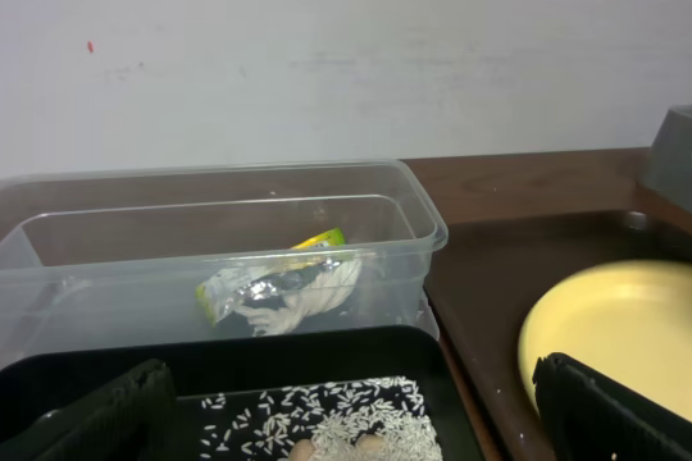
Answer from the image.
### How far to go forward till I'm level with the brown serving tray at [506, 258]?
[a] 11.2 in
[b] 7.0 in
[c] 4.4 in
a

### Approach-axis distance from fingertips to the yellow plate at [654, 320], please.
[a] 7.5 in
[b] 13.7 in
a

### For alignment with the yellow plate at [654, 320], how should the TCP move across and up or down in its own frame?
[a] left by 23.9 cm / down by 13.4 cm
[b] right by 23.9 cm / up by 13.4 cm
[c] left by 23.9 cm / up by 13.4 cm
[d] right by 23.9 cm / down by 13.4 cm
d

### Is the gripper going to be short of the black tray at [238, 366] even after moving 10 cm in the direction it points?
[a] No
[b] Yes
b

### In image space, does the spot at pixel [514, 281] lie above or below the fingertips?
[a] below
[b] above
b

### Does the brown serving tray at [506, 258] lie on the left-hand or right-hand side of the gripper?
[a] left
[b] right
b

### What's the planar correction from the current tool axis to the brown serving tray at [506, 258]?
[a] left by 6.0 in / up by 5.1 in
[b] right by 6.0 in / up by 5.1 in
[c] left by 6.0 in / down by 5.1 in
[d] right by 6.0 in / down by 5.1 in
d

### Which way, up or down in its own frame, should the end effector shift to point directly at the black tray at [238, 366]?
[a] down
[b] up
a

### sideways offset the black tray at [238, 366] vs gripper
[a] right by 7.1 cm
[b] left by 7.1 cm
b

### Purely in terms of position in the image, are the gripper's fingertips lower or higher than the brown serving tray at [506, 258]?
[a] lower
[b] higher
a

